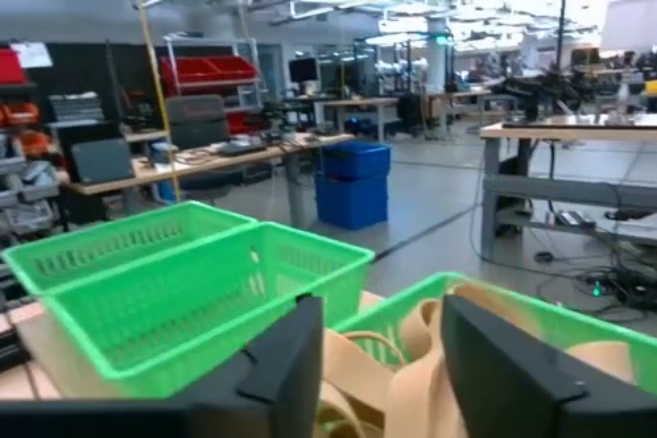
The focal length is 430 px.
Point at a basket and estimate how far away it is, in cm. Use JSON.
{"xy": [157, 317], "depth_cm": 28.0}
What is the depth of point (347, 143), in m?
3.269
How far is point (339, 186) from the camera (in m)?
3.068
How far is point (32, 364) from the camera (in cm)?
51.7
